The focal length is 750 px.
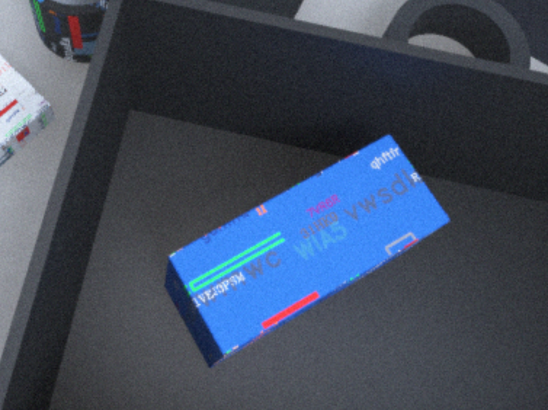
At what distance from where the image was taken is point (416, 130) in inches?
20.16

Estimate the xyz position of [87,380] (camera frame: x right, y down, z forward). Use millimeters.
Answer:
(-125, 117, 506)

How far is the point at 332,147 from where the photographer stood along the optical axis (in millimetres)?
566

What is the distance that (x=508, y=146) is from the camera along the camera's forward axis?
0.512m

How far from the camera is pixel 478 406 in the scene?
54.5cm

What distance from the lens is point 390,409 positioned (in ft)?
1.754

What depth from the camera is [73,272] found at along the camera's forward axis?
463 mm

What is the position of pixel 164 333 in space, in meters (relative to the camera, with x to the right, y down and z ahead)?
(-0.076, 0.088, 0.523)

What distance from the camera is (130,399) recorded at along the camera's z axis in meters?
0.508

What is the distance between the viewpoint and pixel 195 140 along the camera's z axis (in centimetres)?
56.5

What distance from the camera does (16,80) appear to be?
1.729 ft

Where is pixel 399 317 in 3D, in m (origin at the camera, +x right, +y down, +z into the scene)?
(0.085, 0.077, 0.553)
